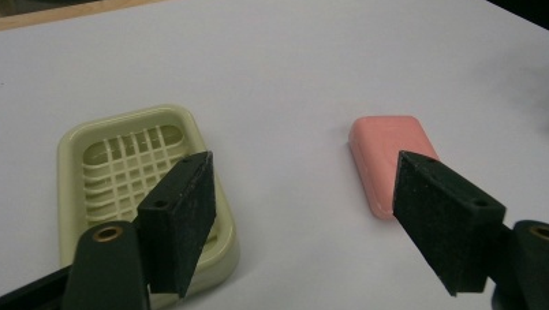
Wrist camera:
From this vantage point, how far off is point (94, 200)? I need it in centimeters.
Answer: 17.8
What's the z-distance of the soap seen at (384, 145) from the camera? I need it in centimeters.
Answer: 20.8
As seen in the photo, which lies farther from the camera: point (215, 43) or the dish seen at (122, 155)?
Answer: point (215, 43)
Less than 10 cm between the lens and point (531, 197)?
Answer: no
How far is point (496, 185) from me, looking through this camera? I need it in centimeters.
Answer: 23.0
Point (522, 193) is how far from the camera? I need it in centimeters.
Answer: 22.7
